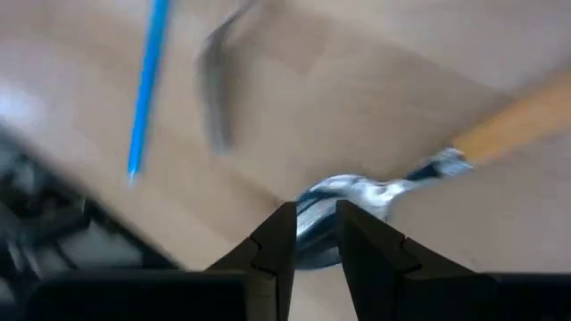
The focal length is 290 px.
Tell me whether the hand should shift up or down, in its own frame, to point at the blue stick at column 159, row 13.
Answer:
up
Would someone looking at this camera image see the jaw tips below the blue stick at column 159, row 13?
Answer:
yes
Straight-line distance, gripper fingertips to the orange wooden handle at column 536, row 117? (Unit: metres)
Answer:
0.093 m
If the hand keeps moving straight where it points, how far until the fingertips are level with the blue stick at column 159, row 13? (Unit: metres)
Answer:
0.085 m
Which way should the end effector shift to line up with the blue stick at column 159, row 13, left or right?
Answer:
left
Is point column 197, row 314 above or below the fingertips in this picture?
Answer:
below
